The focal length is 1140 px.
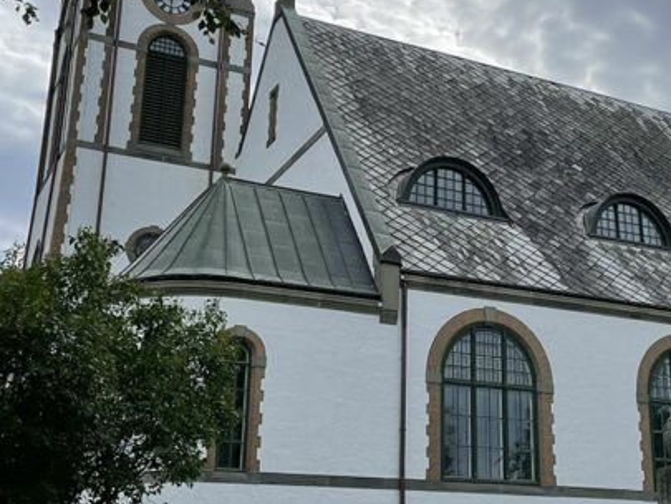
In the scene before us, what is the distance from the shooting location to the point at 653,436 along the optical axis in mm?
24096

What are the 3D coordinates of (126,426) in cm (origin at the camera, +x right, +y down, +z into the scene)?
(-270, 229, 1573)

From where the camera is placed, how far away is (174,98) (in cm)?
3710

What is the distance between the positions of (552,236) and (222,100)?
14.8 meters

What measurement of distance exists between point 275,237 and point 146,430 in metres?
8.31

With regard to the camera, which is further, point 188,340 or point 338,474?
point 338,474

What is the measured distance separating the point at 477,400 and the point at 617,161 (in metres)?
10.0

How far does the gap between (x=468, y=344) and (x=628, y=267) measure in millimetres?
5310

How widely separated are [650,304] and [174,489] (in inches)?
436

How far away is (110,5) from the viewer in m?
10.3

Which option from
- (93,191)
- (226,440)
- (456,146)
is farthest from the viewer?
(93,191)

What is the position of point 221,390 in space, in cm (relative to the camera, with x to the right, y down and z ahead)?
(-158, 195, 1668)

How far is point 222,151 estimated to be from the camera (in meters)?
36.5

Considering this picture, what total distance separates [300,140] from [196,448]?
1314 cm

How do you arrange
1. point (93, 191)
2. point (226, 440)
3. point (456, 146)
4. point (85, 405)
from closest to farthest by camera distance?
point (85, 405) < point (226, 440) < point (456, 146) < point (93, 191)

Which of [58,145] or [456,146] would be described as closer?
[456,146]

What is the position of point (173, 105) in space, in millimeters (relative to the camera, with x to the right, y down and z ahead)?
(-5065, -4665, 37021)

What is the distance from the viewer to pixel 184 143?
36411 millimetres

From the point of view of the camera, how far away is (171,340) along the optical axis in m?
16.4

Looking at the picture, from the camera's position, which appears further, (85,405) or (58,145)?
(58,145)

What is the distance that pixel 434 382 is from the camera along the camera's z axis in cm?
2261

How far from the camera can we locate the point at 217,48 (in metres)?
38.0

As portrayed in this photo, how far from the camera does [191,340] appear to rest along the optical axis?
1657 cm
